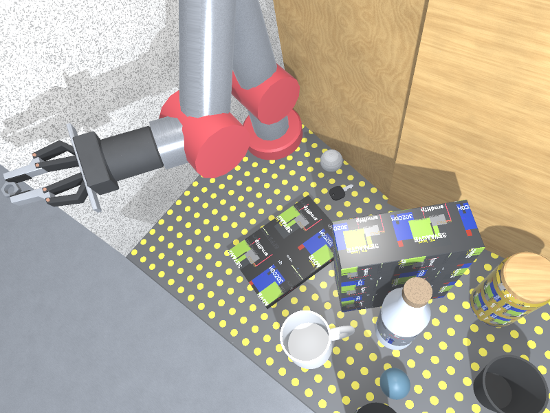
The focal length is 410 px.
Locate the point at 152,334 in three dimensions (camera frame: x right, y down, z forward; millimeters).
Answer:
(-453, 476, 1525)

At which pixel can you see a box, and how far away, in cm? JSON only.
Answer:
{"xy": [403, 252], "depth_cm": 47.9}

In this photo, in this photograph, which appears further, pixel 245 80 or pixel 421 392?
pixel 245 80

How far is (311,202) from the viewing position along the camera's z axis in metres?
0.76

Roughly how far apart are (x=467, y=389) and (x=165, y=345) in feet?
3.79

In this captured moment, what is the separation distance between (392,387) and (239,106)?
0.96 metres

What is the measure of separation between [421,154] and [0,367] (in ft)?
5.66

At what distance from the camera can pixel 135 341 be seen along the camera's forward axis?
152.4 centimetres

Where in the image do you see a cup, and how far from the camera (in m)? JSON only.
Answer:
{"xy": [511, 386], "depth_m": 0.586}

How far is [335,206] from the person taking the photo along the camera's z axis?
765 mm

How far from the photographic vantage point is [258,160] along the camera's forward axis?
837mm

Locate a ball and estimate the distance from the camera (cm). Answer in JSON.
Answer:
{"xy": [331, 160], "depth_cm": 76.5}

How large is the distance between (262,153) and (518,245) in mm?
467

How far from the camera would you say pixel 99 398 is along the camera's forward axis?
144.9 cm

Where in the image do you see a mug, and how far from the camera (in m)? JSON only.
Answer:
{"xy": [310, 339], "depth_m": 0.660}

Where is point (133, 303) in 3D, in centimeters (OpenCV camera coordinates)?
(-54.8, 37.5, 159.3)

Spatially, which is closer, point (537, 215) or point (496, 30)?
point (496, 30)

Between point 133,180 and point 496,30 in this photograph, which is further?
point 133,180

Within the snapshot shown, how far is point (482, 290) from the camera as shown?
0.59 metres

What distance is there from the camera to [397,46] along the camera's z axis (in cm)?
47.5

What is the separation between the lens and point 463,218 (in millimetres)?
487
